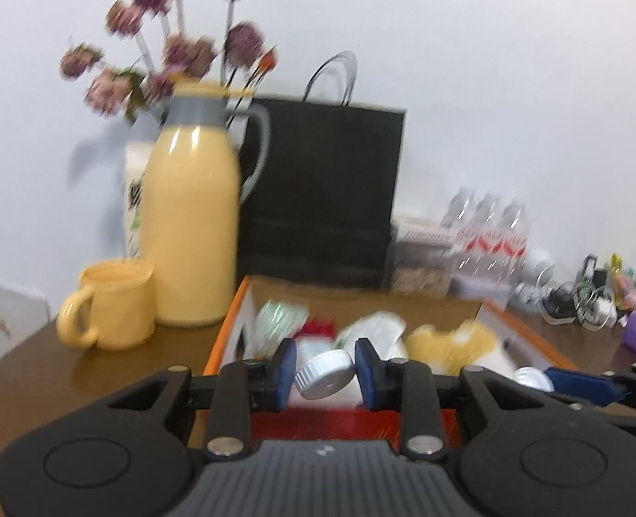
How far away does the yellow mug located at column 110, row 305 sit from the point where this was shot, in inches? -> 12.8
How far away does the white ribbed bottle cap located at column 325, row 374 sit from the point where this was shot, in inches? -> 5.2
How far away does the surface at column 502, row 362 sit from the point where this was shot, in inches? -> 10.6
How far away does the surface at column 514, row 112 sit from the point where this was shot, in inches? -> 23.5
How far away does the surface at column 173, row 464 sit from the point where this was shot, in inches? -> 2.0
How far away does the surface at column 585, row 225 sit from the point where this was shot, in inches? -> 25.8
